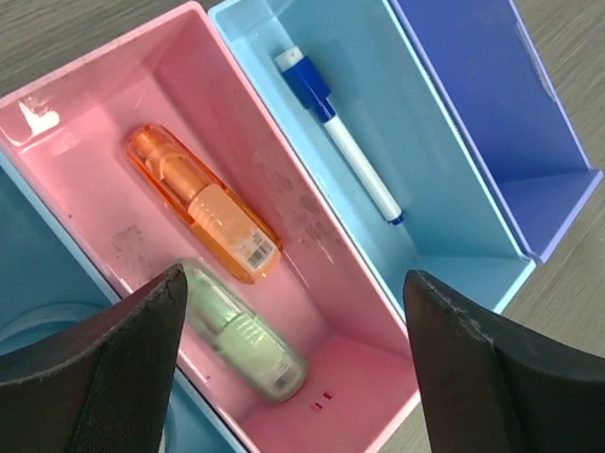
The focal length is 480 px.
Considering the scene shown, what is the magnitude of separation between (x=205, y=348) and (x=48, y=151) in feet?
0.354

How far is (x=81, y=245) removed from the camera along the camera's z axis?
136 millimetres

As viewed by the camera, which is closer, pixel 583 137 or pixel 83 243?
pixel 83 243

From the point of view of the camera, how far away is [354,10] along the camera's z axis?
202 mm

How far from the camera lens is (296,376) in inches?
9.01

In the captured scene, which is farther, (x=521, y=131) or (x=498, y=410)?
(x=521, y=131)

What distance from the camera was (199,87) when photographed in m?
0.185

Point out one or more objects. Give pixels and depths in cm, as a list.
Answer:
- pink bin (92,154): 20.1 cm
- pale green pen (246,344): 21.7 cm

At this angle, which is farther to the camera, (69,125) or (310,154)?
(310,154)

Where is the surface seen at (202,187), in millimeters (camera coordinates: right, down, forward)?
(-44, -17, 208)

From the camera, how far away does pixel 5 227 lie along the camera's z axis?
0.187 meters

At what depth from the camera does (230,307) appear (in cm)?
21.5

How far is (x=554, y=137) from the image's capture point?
0.254 metres

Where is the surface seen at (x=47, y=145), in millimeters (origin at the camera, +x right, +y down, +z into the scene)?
(-104, -33, 193)

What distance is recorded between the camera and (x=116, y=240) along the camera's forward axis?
0.673ft

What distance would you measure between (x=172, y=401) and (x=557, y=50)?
36.3 cm

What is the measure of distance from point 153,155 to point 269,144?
59 millimetres

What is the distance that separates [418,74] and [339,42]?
0.143 ft
